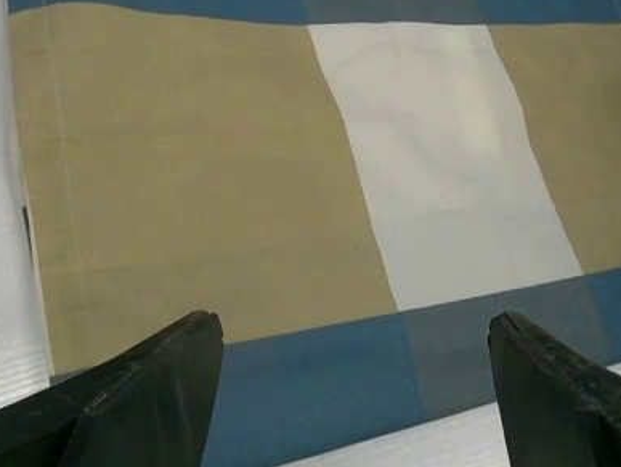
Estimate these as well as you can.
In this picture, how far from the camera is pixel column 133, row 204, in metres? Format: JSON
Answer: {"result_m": 0.341}
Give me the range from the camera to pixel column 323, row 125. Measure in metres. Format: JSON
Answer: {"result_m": 0.386}
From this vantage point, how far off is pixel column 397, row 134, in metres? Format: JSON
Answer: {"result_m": 0.399}
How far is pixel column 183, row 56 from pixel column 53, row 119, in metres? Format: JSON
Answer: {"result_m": 0.081}
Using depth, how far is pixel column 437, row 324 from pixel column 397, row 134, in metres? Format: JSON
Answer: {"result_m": 0.124}
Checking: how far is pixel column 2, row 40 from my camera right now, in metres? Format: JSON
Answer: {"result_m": 0.356}
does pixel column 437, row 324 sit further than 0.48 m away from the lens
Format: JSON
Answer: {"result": false}
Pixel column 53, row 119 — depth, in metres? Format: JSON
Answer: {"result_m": 0.344}
